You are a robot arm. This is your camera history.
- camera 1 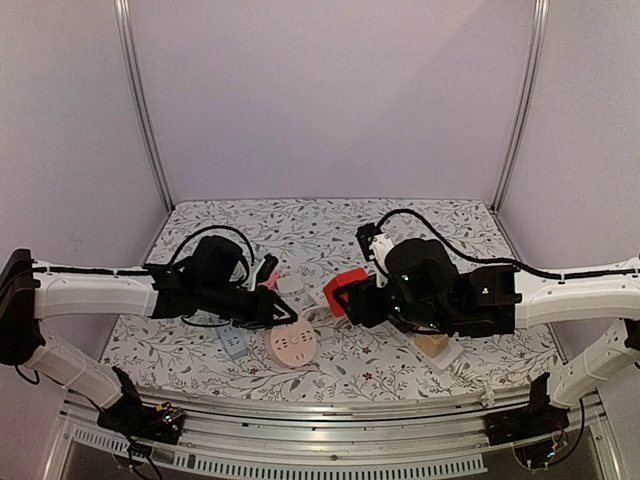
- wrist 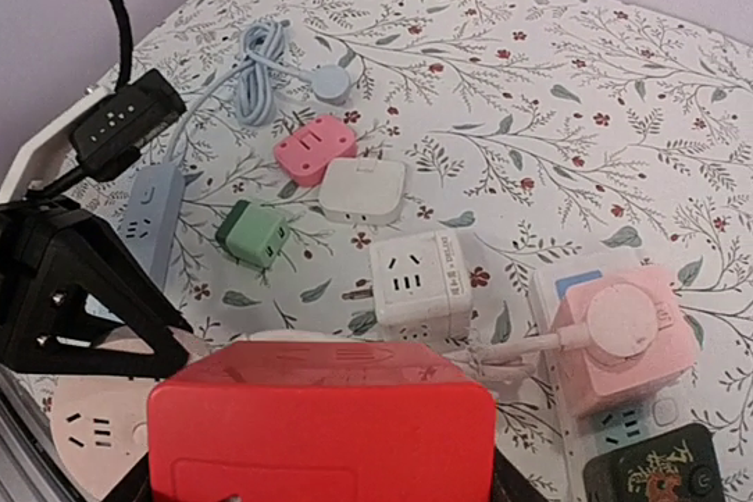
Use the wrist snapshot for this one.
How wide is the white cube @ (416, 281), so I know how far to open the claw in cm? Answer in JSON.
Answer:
{"estimate_cm": 5.8}
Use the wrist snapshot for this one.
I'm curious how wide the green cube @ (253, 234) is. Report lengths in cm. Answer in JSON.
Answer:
{"estimate_cm": 4.9}
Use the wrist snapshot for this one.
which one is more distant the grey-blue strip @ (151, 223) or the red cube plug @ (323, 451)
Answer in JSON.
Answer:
{"estimate": "grey-blue strip"}
